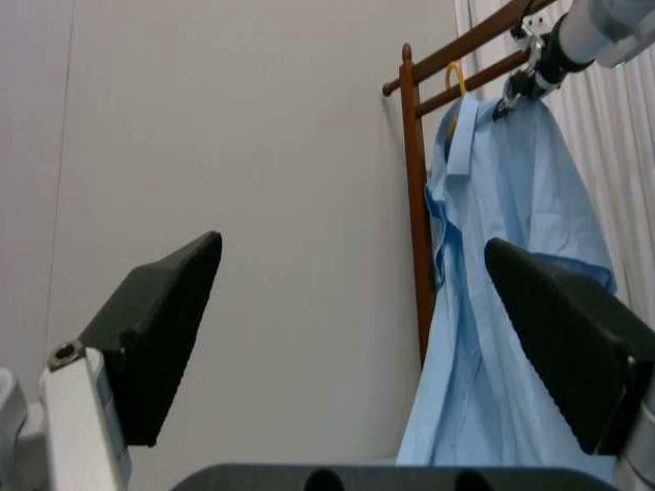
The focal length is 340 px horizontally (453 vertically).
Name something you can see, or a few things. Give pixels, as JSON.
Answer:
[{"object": "shirt", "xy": [481, 276]}, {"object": "rack", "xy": [416, 194]}]

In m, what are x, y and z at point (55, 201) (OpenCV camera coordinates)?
(-0.353, -0.043, 0.428)

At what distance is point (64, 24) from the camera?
0.467m

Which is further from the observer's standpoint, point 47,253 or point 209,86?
point 209,86

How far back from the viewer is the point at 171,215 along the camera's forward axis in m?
0.518

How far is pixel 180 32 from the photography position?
57.3 centimetres

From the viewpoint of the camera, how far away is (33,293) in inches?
15.75

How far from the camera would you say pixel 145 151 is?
508mm

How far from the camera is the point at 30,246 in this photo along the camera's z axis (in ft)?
1.328

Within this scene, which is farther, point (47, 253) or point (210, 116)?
point (210, 116)

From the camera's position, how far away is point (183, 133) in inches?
21.60

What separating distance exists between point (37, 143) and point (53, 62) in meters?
0.091

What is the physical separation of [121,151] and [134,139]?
0.024 meters

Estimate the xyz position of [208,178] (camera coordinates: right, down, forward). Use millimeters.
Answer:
(-201, -85, 564)

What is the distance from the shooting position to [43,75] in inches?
17.29

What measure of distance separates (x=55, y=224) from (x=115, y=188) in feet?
0.263

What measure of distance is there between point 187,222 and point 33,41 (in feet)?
0.846
